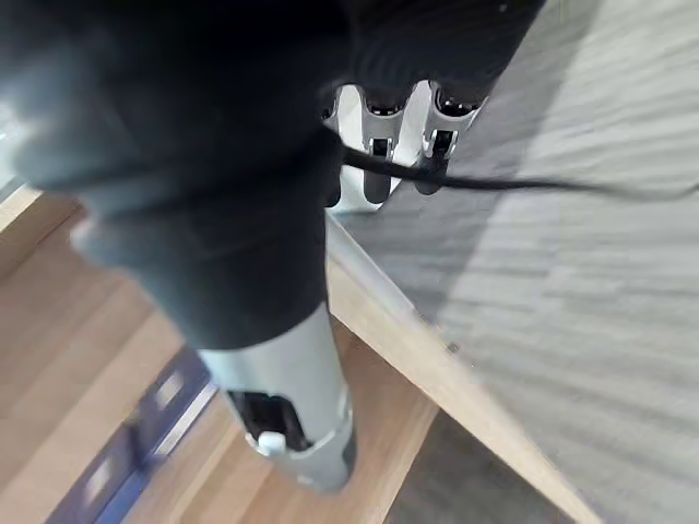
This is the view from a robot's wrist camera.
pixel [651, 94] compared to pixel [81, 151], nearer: pixel [81, 151]
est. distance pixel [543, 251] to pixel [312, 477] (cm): 97.4
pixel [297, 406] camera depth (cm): 6.4
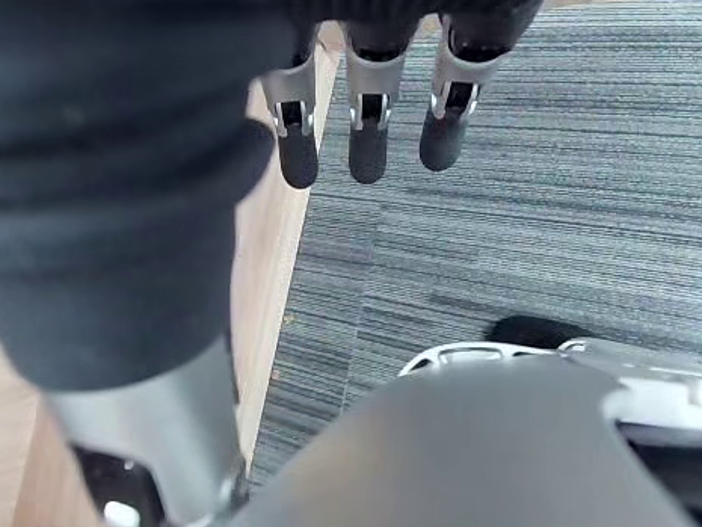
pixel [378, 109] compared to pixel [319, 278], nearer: pixel [378, 109]
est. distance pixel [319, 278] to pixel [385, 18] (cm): 58.8
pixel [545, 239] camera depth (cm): 57.9
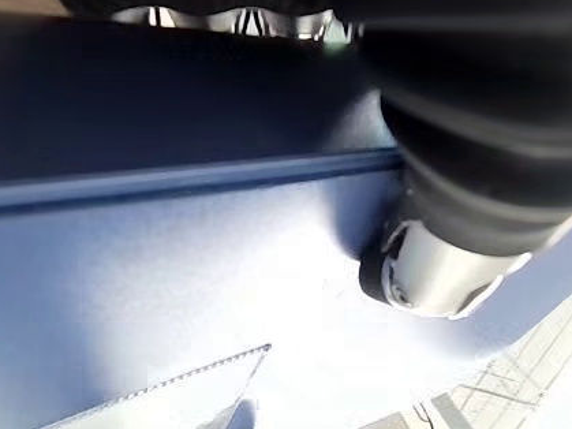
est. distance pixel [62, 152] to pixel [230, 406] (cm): 10.8
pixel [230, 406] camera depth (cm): 14.1
